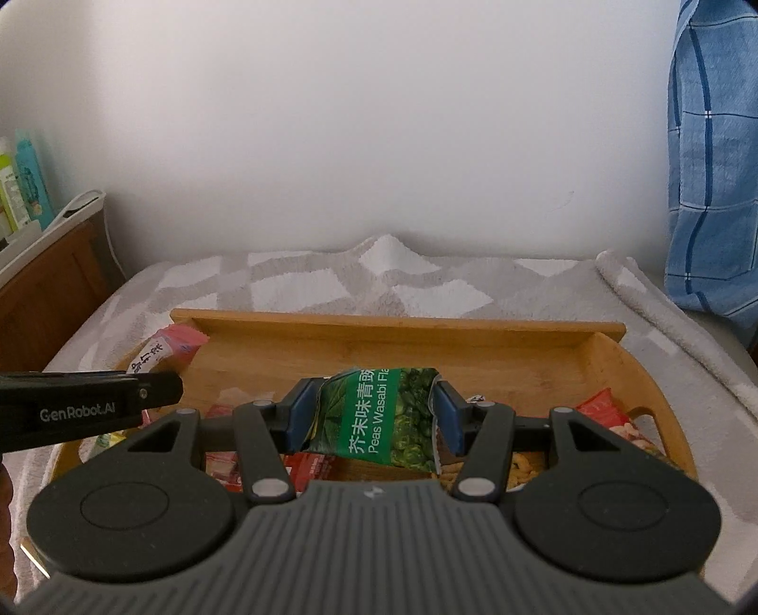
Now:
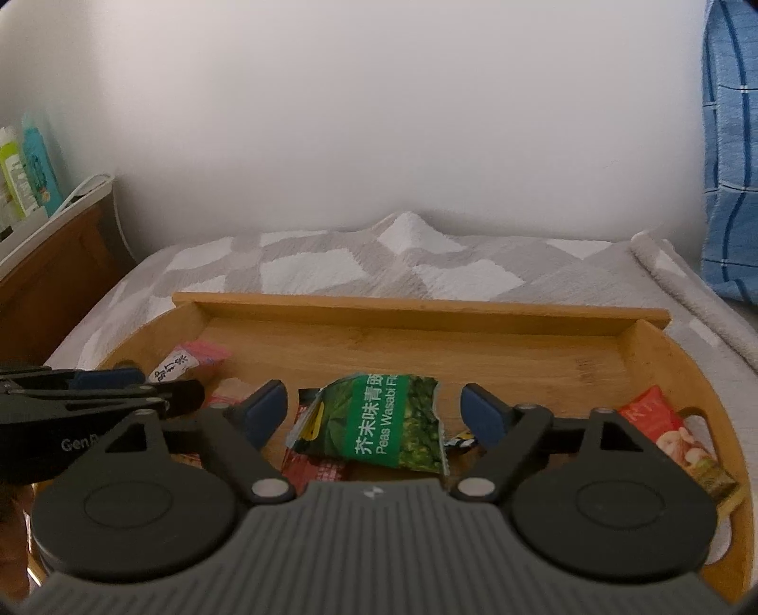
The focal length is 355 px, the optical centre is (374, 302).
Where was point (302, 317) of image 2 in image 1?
[293, 333]
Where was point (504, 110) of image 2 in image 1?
[477, 140]
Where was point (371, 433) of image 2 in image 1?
[363, 432]
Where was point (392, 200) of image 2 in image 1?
[372, 223]
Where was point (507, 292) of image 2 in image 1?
[477, 309]
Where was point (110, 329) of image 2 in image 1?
[108, 342]
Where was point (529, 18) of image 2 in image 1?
[504, 53]
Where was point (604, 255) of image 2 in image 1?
[569, 273]
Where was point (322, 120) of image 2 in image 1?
[308, 147]
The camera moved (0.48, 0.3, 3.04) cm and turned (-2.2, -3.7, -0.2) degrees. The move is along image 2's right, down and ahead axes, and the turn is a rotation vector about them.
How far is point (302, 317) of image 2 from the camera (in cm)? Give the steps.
Same point in image 1: (293, 333)
Lens distortion: small
Corrected for the turn = (293, 333) rotated by (2.2, 3.7, 0.2) degrees = (317, 319)
Shift in x = 317 - 302 = 15 px
Pixels from centre = 317 - 374 = -57 px
Depth = (focal length * move right - pixels from centre * move ahead) / shift = (355 * 0.48 - (-57) * 3.04) / 15 = (170.4 - (-173.28)) / 15 = 343.68 / 15 = 22.9 cm
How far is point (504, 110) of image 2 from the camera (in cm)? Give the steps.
Same point in image 1: (477, 140)
Lens distortion: too large to triangulate
Depth by eye ~ 29.9 cm
